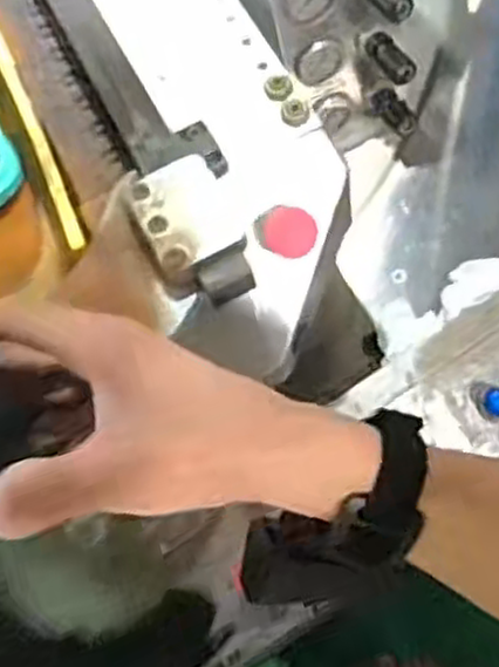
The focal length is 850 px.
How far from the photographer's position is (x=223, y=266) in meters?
0.590

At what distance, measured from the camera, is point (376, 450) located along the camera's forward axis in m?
0.348

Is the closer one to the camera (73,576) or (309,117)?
(73,576)

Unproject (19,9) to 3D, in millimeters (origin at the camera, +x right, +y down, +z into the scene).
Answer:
(-199, -281, 735)

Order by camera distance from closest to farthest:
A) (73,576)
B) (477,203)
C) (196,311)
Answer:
(73,576) < (196,311) < (477,203)

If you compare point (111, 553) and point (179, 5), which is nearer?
point (111, 553)

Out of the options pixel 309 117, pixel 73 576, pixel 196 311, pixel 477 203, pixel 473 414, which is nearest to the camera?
pixel 73 576

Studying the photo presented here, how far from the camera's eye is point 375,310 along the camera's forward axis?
33.31 inches

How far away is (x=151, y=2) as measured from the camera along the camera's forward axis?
737mm

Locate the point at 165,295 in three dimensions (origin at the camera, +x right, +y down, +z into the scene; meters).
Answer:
(-0.056, -0.027, 0.595)

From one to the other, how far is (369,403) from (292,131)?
244mm

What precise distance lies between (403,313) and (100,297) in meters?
0.338

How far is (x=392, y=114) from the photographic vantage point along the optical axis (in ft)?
2.849

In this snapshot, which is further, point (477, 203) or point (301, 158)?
point (477, 203)

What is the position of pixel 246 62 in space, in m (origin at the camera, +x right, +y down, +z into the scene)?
(-0.003, -0.226, 0.695)

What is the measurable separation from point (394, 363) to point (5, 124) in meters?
0.407

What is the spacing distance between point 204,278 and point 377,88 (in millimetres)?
381

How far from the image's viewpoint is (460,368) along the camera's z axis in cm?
74.3

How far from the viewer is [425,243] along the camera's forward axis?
877 mm

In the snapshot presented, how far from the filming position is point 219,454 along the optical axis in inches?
12.91

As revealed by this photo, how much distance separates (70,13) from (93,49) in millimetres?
43

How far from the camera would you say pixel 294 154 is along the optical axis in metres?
0.654

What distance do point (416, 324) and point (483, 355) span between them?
0.087 m
